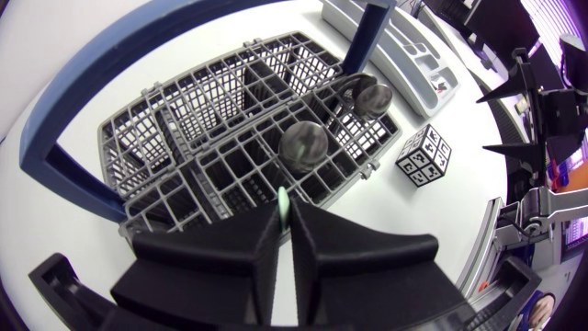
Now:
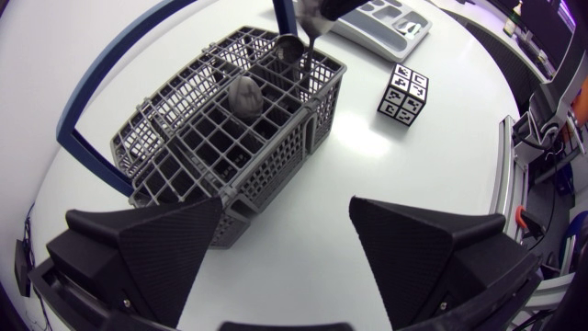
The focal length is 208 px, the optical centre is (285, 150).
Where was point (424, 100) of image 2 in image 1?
[443, 172]
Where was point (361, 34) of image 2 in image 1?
[402, 79]
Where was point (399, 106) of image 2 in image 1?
[418, 168]
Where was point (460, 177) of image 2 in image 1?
[445, 246]
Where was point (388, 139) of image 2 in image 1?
[397, 195]
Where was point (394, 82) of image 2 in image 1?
[424, 146]
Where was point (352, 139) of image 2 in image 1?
[367, 187]
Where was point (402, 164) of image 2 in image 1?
[403, 223]
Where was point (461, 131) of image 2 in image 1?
[457, 203]
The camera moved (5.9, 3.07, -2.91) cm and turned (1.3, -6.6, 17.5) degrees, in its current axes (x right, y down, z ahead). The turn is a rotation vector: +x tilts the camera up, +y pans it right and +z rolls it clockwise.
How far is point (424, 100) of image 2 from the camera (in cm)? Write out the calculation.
Same point in image 1: (443, 172)
Lens distortion: too large to triangulate
Depth ≈ 23.2 cm
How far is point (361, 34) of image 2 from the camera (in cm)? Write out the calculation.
Same point in image 1: (402, 79)
Lens distortion: too large to triangulate
Depth ≈ 33.4 cm
